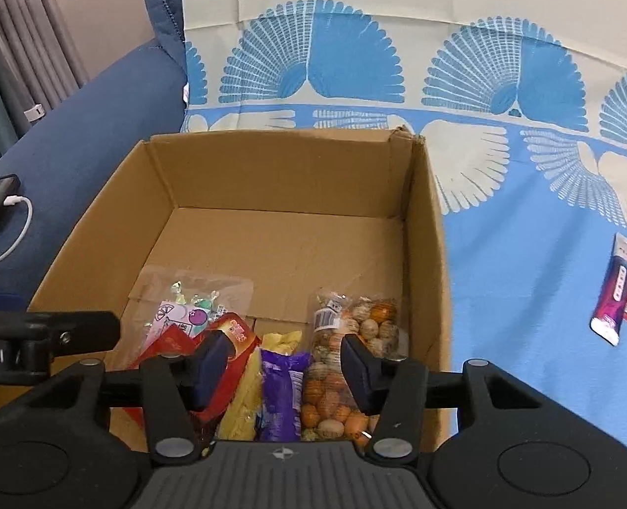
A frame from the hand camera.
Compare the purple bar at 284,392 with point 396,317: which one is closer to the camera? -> purple bar at 284,392
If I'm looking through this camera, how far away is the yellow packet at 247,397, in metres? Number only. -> 0.246
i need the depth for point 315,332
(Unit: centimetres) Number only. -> 28.3
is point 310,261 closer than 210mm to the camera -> No.
